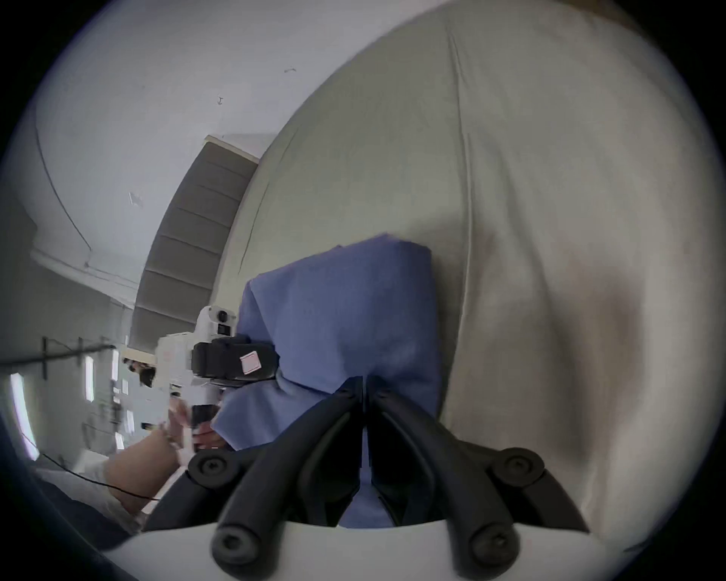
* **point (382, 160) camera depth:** 17 centimeters
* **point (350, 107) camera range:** 27 centimeters
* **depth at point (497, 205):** 9 centimeters
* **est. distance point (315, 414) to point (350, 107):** 40 centimeters
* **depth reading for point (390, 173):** 16 centimeters
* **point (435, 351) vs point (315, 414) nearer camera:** Point (315, 414)
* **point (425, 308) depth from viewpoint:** 10 centimeters
